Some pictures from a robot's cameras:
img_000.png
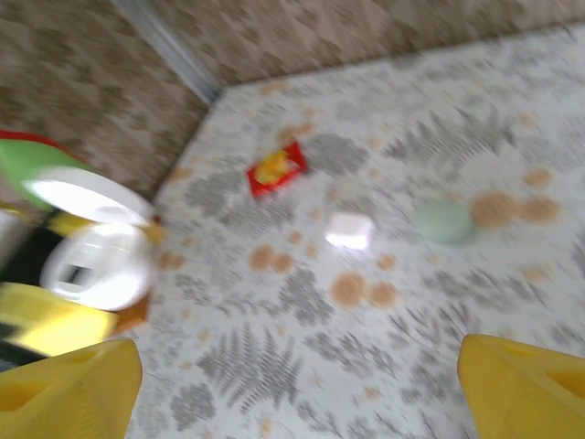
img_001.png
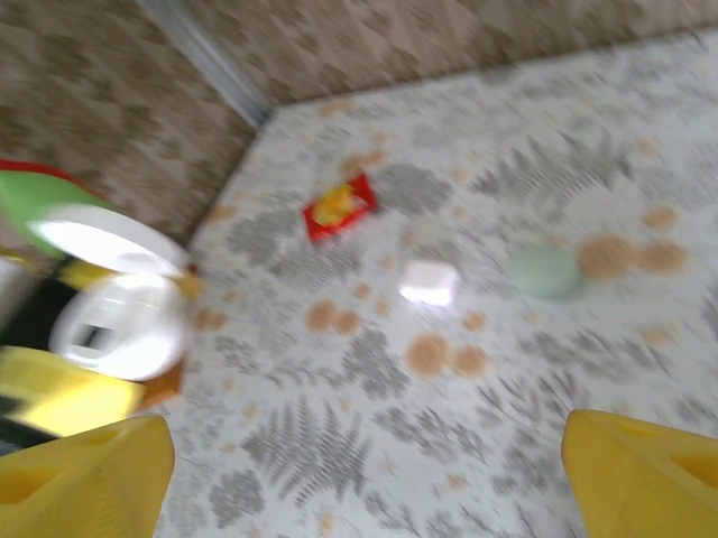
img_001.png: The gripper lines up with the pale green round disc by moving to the right.
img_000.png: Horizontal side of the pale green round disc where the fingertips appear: left
